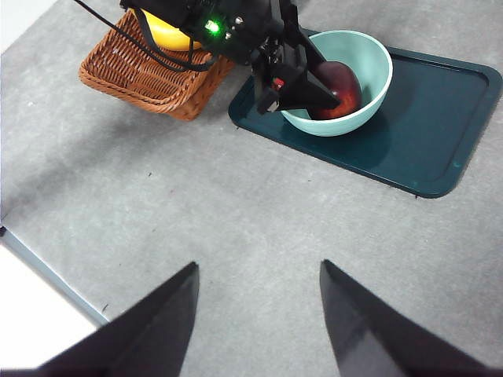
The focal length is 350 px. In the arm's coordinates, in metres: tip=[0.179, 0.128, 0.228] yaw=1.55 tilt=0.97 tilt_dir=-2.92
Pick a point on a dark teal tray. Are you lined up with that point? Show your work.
Dark teal tray: pixel (416, 144)
Spot straight below the gripper: (337, 352)
Offset right in the picture ≈ 0.099 m
Offset up in the picture ≈ 0.184 m
Picture right, in the arm's axes = (cos(yaw), sin(yaw)) = (cos(1.55), sin(1.55)) = (0.021, 1.000)
Picture up, in the arm's axes = (-sin(yaw), cos(yaw)) = (-1.000, 0.021)
Move = offset right × picture right + offset up × picture up = 0.099 × (0.021, 1.000) + 0.184 × (-1.000, 0.021) = (-0.182, 0.103) m
Goal = tip + move = (0.179, 0.128) + (-0.182, 0.103) = (-0.003, 0.231) m
Length of the move = √((-0.182)² + 0.103²) = 0.209 m
Lined up (within 0.02 m)? 0.209 ≥ 0.02, so no
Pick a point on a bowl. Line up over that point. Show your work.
Bowl: pixel (355, 49)
Spot straight below the gripper: (337, 352)
Offset right in the picture ≈ 0.058 m
Offset up in the picture ≈ 0.283 m
Picture right, in the arm's axes = (cos(yaw), sin(yaw)) = (cos(1.55), sin(1.55)) = (0.021, 1.000)
Picture up, in the arm's axes = (-sin(yaw), cos(yaw)) = (-1.000, 0.021)
Move = offset right × picture right + offset up × picture up = 0.058 × (0.021, 1.000) + 0.283 × (-1.000, 0.021) = (-0.282, 0.064) m
Goal = tip + move = (0.179, 0.128) + (-0.282, 0.064) = (-0.103, 0.192) m
Length of the move = √((-0.282)² + 0.064²) = 0.289 m
Lined up before the move (within 0.02 m)? 0.289 ≥ 0.02, so no
